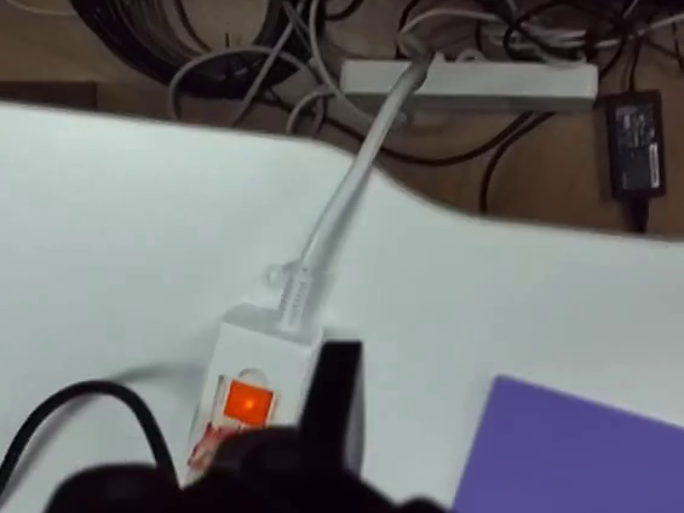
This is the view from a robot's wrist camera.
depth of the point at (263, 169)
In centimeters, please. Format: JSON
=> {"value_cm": 46.4}
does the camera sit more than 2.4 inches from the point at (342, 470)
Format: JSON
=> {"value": true}
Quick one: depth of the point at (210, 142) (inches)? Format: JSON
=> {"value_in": 18.3}
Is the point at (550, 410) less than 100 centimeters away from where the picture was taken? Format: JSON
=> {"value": true}
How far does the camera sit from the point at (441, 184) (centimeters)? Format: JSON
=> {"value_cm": 127.4}
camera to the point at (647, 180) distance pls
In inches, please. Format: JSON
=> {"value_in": 46.4}
